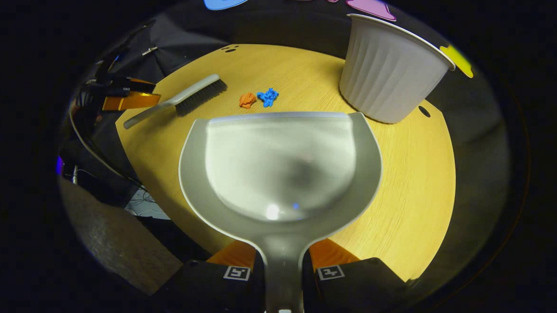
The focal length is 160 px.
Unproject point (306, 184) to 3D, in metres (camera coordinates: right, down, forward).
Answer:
(0.028, 0.032, 0.151)

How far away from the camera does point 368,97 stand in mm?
221

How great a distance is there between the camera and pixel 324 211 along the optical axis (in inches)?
5.30

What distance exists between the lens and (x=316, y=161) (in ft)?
0.518

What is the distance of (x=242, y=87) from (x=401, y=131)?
0.383 m

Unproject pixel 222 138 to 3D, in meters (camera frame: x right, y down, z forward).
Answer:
(-0.067, -0.025, 0.171)

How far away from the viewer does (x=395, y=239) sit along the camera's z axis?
148mm

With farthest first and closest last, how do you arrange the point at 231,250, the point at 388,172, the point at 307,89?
the point at 307,89, the point at 388,172, the point at 231,250

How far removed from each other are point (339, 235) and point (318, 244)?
9.5 centimetres

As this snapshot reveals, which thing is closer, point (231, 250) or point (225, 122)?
point (231, 250)

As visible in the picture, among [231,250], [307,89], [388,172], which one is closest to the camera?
[231,250]

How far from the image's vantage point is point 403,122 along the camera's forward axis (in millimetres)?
257

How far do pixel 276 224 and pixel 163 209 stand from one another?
20.8 centimetres

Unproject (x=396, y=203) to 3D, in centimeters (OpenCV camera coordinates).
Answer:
(19.1, 8.4, 17.7)

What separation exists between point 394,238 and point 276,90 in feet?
1.303

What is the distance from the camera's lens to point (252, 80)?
0.340 meters

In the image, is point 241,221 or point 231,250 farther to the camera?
point 241,221

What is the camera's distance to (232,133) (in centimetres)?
17.1

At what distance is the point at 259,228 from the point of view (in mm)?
122

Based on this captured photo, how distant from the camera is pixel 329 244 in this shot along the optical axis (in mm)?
97

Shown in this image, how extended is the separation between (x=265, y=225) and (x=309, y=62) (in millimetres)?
505

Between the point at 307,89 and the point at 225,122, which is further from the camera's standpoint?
the point at 307,89

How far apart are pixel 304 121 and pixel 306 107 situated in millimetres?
131
